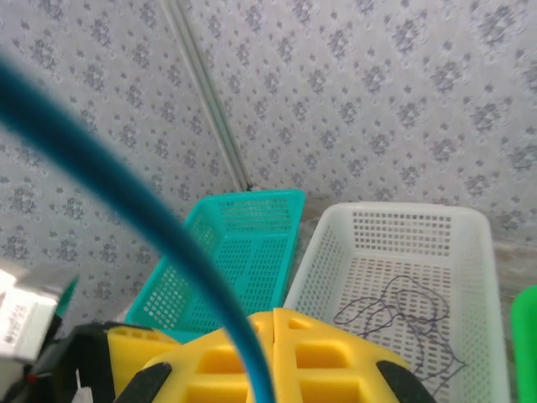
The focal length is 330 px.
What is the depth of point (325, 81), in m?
0.63
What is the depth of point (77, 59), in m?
0.61
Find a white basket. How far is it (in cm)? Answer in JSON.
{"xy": [366, 243], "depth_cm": 62.9}
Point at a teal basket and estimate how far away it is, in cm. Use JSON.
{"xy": [247, 230], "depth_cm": 78.0}
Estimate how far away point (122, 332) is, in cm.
25.9
